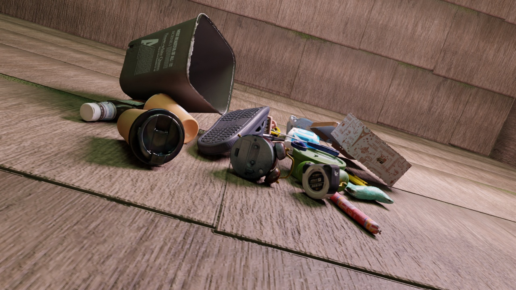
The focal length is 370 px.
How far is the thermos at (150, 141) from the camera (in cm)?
63.2
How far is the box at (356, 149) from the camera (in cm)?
100.1
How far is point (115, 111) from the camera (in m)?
0.784
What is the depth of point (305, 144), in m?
0.830
